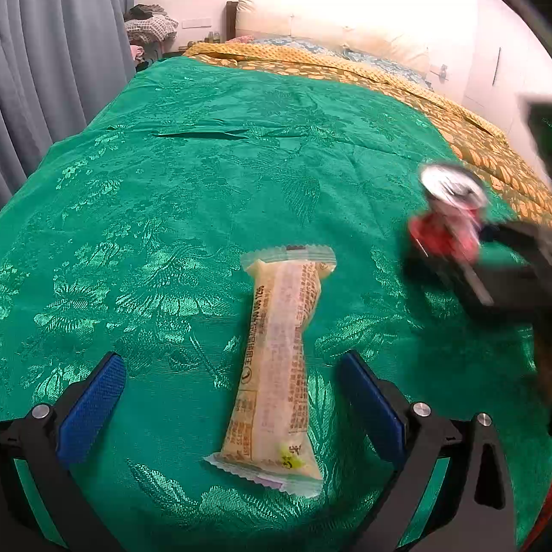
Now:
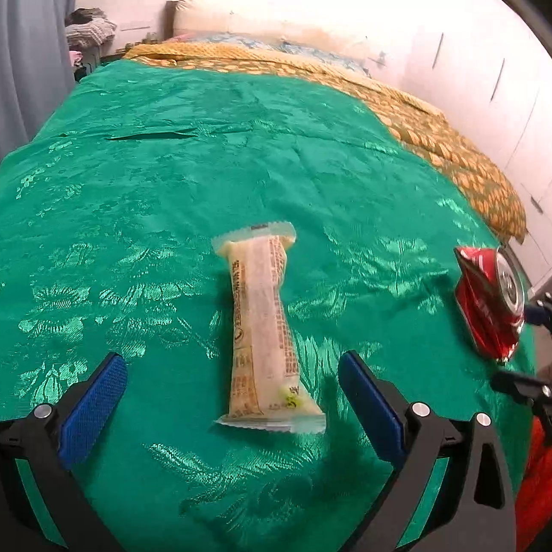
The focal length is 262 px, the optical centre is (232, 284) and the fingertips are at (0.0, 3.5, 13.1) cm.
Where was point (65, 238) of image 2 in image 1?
[94, 235]
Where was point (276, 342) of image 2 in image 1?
[285, 393]
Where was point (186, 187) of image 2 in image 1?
[227, 192]
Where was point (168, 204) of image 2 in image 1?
[206, 209]
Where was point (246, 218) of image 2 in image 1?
[287, 233]
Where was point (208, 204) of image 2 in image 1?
[248, 213]
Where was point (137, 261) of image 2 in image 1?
[161, 269]
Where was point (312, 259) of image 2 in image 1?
[353, 289]
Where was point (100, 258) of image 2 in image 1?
[124, 260]
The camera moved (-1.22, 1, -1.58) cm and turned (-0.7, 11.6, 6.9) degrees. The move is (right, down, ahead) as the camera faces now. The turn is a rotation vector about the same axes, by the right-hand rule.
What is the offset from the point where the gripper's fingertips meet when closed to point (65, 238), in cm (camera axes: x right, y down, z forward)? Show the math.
Match in image 1: (94, 235)
Lens distortion: too large to triangulate
Estimated depth: about 15.0 cm
Right of the camera: about -11.4 cm
Down from the camera: about -3.1 cm
Offset = (right, down, depth) - fingertips = (-11.4, -3.1, 15.0) - (0.0, 3.5, 13.1) = (-11.4, -6.6, 1.9) cm
If I closed now, would that point be between the fingertips? no
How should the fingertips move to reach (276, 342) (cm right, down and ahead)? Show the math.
Match in image 1: (285, 393)
Lens distortion: too large to triangulate
Estimated depth: about 9.5 cm
Right of the camera = (x - centre x) * depth / focal length = (276 - 232) * 9.5 / 262 = 1.6 cm
Down from the camera = (y - centre y) * depth / focal length = (342 - 284) * 9.5 / 262 = 2.1 cm
Offset = (right, down, depth) - fingertips = (1.6, 2.1, 9.5) - (0.0, 3.5, 13.1) = (1.6, -1.4, -3.6) cm
If I closed now, would that point be between the fingertips? no
